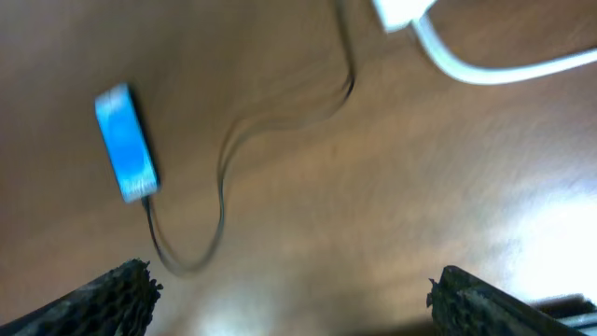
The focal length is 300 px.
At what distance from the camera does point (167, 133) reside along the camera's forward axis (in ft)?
1.468

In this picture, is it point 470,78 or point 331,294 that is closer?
point 470,78

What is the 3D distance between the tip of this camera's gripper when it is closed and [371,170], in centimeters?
28.4

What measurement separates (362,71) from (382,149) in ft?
0.316

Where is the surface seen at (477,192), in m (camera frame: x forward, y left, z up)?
(0.330, -0.199, -0.028)

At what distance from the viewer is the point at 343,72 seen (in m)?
0.366

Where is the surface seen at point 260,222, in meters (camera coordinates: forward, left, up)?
(0.409, 0.047, -0.075)

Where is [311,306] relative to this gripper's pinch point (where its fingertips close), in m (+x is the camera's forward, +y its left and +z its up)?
(0.299, -0.020, -0.147)

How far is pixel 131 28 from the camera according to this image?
0.460 metres

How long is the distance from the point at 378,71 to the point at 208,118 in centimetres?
23.5

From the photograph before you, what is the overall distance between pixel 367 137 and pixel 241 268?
246 mm

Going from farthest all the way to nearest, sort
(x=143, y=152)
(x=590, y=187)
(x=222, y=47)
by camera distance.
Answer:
(x=143, y=152) → (x=222, y=47) → (x=590, y=187)

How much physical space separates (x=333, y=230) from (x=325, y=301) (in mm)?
94

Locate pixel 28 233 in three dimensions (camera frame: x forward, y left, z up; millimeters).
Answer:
(552, 493, -123)

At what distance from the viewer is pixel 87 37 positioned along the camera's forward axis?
0.487 m

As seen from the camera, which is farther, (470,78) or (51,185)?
(51,185)

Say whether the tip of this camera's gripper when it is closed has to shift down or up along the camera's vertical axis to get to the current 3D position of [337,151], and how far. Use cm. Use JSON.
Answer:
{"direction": "up", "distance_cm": 5.4}

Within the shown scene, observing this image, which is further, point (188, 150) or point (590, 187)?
point (188, 150)

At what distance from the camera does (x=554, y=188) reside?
30.9cm

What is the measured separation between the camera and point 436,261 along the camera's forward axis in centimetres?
34.6

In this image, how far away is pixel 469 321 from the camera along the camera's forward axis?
78mm

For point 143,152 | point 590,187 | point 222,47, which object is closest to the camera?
point 590,187

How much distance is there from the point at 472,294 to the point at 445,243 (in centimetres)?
29.9

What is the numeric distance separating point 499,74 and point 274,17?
0.270 metres

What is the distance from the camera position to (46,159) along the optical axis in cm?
52.9

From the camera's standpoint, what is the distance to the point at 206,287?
17.35 inches

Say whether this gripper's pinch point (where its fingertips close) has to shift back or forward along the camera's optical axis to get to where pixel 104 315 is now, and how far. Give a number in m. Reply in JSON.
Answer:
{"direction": "back", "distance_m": 0.021}
